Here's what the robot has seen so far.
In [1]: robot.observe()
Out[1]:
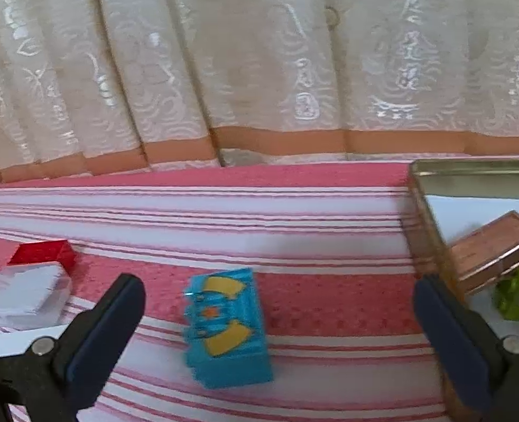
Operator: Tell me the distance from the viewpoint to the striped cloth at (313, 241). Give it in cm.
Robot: 26.0 centimeters
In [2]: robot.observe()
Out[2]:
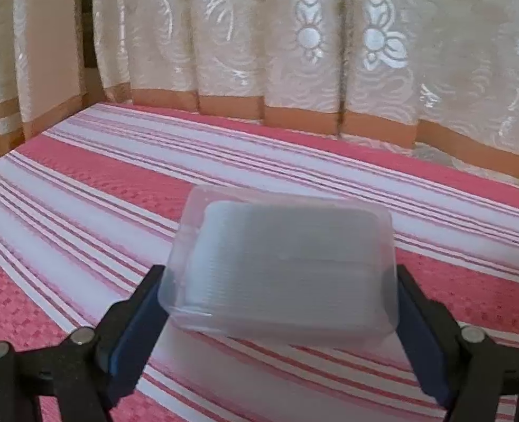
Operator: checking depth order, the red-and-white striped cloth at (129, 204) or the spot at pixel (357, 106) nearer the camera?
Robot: the red-and-white striped cloth at (129, 204)
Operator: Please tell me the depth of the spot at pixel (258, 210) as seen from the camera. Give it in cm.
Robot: 12.1 centimeters
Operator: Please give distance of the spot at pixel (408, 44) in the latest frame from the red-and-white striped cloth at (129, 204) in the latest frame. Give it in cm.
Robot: 31.0 centimeters
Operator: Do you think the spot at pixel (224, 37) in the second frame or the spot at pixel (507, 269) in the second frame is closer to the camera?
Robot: the spot at pixel (507, 269) in the second frame
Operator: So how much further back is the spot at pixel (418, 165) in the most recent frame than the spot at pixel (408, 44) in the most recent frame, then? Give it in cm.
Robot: 6.6 centimeters
